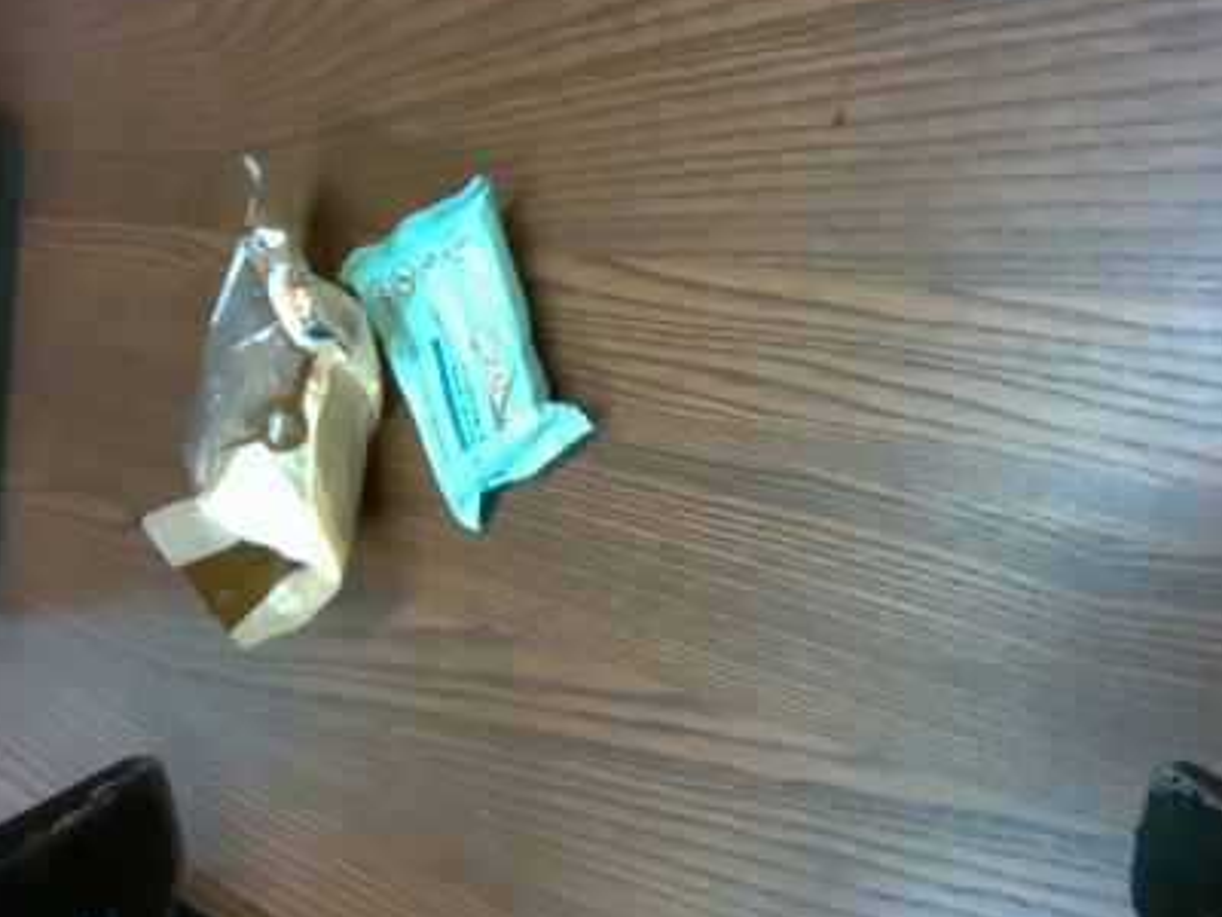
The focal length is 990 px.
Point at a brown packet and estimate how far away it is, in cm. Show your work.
Pixel: (255, 536)
Edges: (200, 388), (371, 436)
Size in pixels = sqrt((371 - 200)^2 + (436 - 388)^2) = 178 px
True size ≈ 7.1 cm
Distance from the camera = focal length * true size / size in pixels = 990 * 7.1 / 178 = 39.5 cm
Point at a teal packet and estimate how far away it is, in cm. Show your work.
Pixel: (432, 282)
Edges: (408, 218), (530, 472)
Size in pixels = sqrt((530 - 408)^2 + (472 - 218)^2) = 282 px
True size ≈ 12.0 cm
Distance from the camera = focal length * true size / size in pixels = 990 * 12.0 / 282 = 42.1 cm
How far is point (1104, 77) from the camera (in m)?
0.309
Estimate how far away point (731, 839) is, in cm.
37.5
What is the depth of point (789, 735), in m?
0.363
